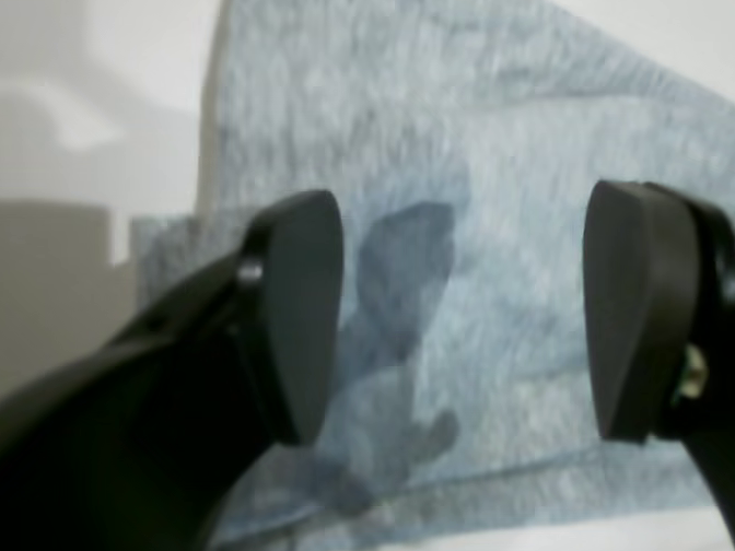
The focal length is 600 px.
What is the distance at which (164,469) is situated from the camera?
7.6cm

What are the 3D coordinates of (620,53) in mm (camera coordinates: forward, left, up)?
(204, -92, 82)

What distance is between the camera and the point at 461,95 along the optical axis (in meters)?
0.196

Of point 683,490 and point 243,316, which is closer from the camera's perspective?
point 243,316

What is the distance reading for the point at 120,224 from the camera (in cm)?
18.8

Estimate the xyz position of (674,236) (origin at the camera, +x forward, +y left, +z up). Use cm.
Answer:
(7.6, -4.2, 0.5)

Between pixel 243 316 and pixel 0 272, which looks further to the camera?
pixel 0 272

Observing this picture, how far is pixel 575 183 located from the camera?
20.6 centimetres

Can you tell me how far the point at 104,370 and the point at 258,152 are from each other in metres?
0.126

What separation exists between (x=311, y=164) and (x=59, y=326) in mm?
86

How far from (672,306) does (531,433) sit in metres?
0.154

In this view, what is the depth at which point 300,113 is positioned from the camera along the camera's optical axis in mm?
188

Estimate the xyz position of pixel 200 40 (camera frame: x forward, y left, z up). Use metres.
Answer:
(0.186, 0.047, 0.069)

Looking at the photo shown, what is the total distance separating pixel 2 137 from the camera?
181 millimetres

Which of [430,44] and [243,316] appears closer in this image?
[243,316]

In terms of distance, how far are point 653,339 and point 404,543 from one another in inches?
6.62

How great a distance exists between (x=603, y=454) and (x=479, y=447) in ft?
0.172

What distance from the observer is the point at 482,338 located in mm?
208

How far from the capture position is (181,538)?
3.13 inches

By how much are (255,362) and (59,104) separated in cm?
13.0

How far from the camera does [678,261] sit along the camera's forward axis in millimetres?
74
